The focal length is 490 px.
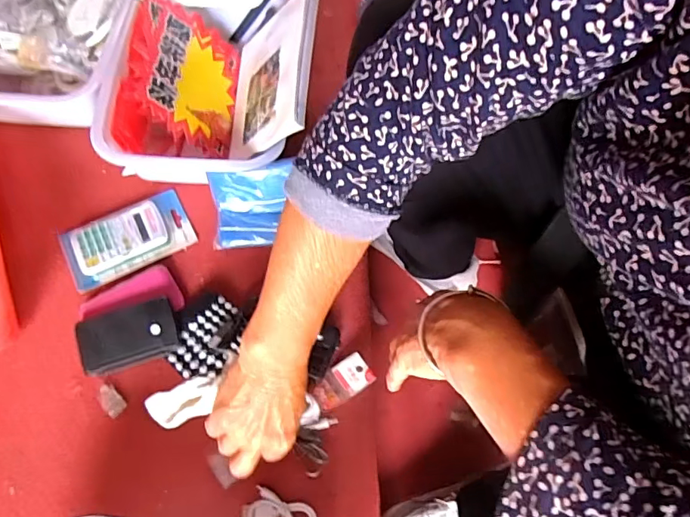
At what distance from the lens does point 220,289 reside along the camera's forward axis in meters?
0.550

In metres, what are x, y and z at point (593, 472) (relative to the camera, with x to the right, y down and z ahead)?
(0.117, 0.101, 0.221)

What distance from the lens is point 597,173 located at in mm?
256

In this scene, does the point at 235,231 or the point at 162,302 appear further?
the point at 235,231

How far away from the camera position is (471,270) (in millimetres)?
674

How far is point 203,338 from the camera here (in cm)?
51.8

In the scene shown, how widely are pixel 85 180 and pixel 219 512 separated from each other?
430 millimetres

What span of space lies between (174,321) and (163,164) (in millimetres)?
176

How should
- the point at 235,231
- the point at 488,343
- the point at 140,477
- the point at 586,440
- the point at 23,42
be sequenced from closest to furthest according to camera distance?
the point at 586,440 → the point at 488,343 → the point at 140,477 → the point at 235,231 → the point at 23,42

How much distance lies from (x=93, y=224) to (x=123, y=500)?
0.302 metres

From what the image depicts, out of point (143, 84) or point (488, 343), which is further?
point (143, 84)

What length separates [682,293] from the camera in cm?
21.5

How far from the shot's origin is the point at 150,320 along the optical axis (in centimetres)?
50.9

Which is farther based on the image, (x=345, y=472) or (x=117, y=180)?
(x=117, y=180)

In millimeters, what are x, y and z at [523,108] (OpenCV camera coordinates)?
(94, -78, 260)

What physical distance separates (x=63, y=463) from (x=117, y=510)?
0.076m

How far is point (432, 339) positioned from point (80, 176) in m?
0.524

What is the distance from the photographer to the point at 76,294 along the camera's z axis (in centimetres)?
54.3

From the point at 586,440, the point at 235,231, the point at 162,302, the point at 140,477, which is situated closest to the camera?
the point at 586,440

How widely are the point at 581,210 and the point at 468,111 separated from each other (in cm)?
8.7

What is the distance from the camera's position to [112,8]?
62.2 centimetres

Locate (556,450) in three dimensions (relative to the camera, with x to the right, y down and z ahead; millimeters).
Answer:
(104, 95, 233)

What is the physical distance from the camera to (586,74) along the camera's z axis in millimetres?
235
